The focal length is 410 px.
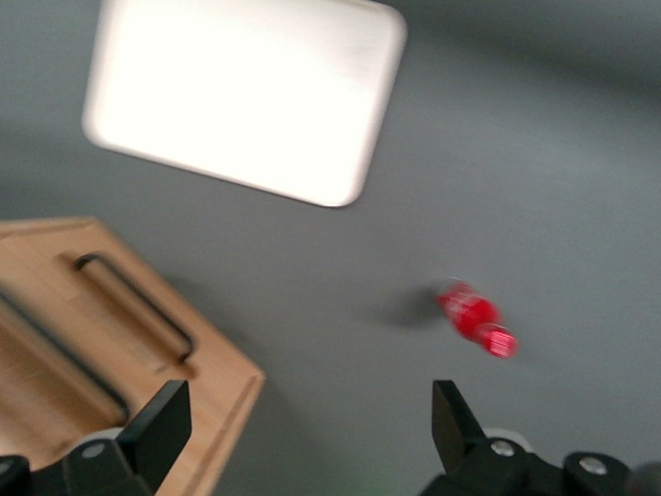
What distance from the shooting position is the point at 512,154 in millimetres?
561

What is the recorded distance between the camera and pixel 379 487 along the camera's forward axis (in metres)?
0.642

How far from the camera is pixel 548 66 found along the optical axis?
54.2 cm

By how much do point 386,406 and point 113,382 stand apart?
0.390 metres

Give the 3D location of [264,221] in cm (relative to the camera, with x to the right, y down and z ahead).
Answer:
(-9.3, -3.7, 58.6)

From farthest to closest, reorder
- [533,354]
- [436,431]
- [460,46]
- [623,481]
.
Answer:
[533,354] > [460,46] > [436,431] > [623,481]

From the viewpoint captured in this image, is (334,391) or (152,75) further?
(334,391)

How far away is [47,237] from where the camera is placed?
0.479 metres

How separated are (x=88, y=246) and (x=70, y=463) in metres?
0.505

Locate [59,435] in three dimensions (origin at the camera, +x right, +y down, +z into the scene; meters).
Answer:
(-0.200, 0.139, 0.302)

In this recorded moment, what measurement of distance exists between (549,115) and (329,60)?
305 mm

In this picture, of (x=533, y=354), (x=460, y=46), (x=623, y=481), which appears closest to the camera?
(x=623, y=481)

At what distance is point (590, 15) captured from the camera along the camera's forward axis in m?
0.532

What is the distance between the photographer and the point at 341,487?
644mm

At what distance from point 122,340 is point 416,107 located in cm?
46.1

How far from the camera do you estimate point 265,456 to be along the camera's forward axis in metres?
0.641

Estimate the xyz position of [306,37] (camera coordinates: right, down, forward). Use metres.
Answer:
(-0.032, -0.280, 0.546)

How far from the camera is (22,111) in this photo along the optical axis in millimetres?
572

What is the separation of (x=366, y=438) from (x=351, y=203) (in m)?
0.361

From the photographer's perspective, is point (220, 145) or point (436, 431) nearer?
point (436, 431)

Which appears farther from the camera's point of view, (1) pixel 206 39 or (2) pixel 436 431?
(1) pixel 206 39

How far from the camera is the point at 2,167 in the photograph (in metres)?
0.585

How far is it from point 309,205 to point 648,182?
469 millimetres
